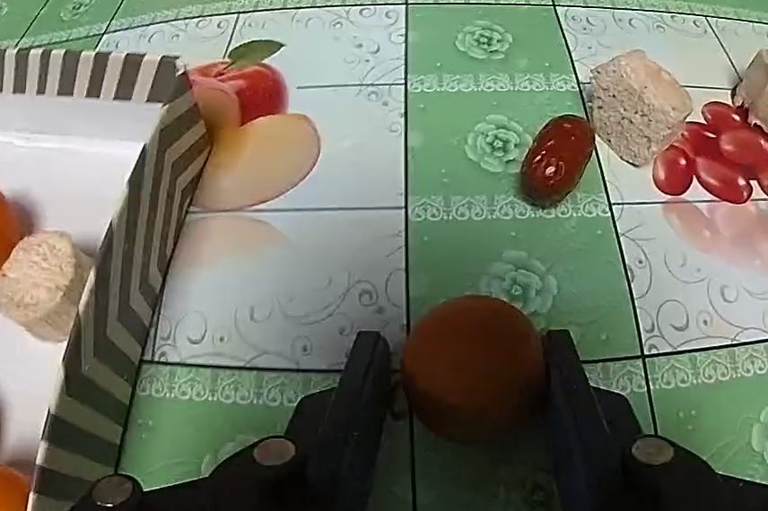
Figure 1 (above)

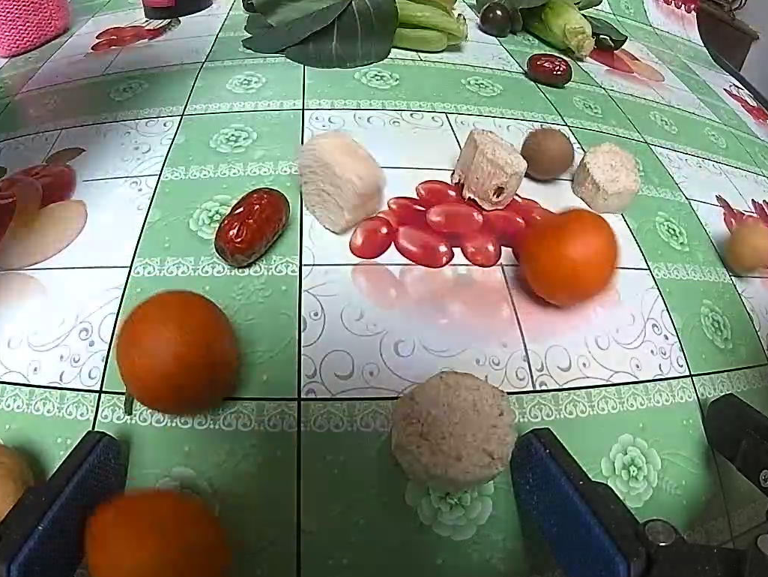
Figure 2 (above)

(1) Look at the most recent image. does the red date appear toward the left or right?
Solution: left
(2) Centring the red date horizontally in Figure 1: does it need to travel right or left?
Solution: left
